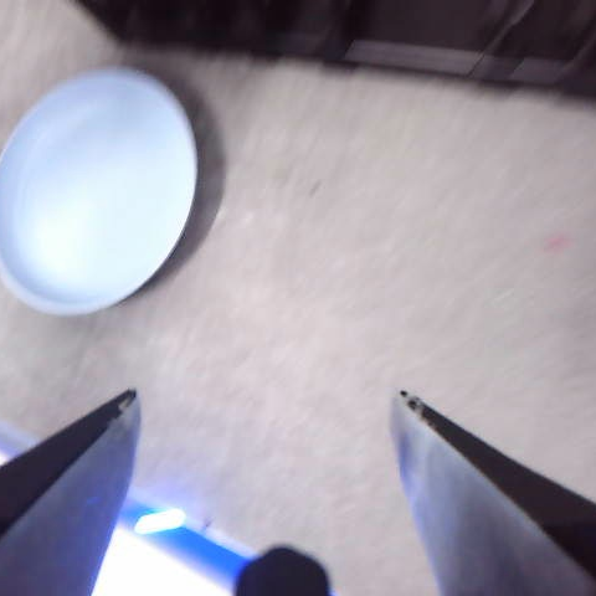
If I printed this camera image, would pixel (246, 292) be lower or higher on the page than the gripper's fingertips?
higher
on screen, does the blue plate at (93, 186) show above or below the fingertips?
above
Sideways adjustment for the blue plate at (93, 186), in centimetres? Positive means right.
-15.2
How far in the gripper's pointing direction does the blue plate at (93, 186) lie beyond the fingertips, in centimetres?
36.5
